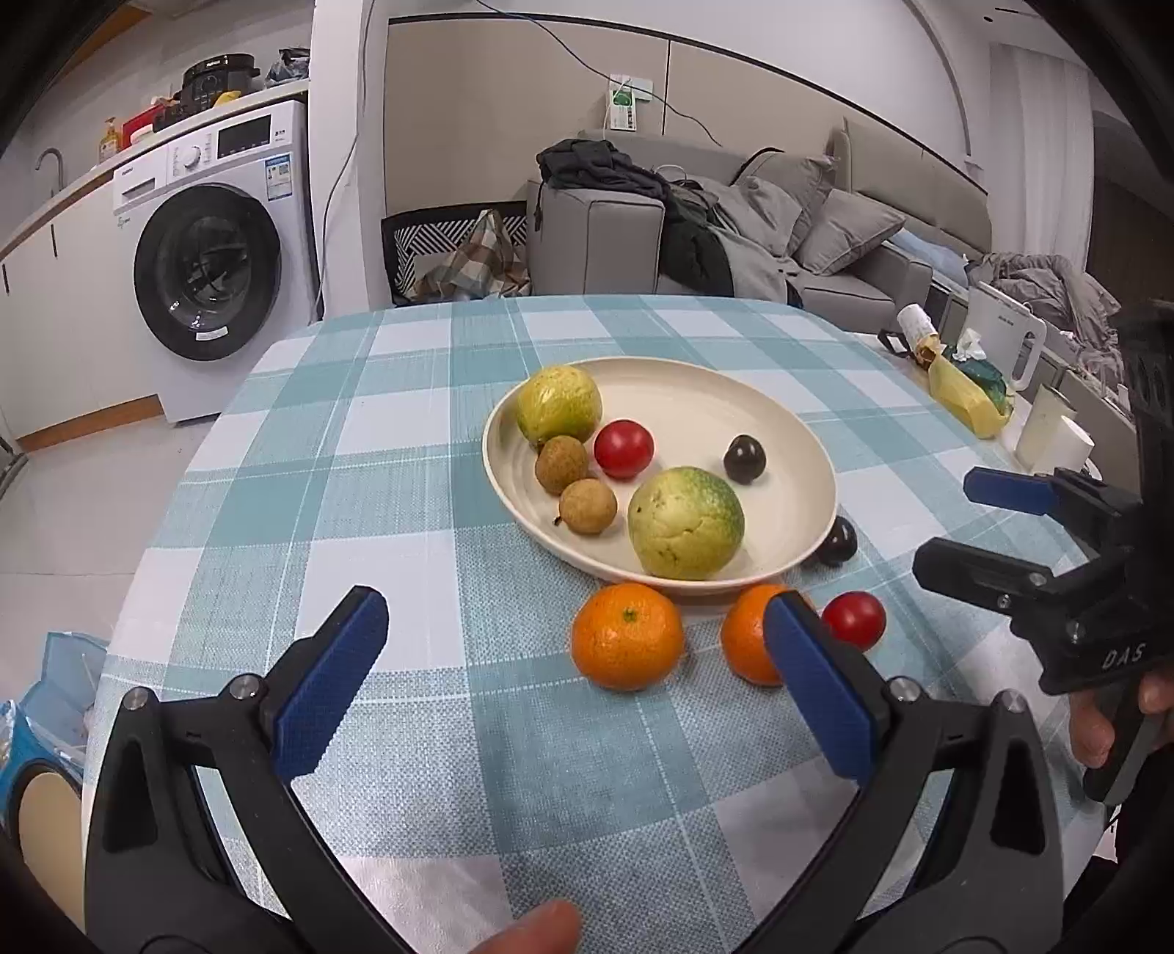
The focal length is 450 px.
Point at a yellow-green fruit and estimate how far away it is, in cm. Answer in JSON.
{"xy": [687, 521], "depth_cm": 16.6}
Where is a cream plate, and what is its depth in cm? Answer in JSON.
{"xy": [695, 409], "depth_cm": 30.6}
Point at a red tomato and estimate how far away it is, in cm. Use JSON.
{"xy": [853, 617], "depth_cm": 15.3}
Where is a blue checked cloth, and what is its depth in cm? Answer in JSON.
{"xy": [478, 787], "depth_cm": 12.2}
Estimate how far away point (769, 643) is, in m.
0.104
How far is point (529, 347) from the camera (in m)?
0.390
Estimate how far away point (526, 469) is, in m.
0.247
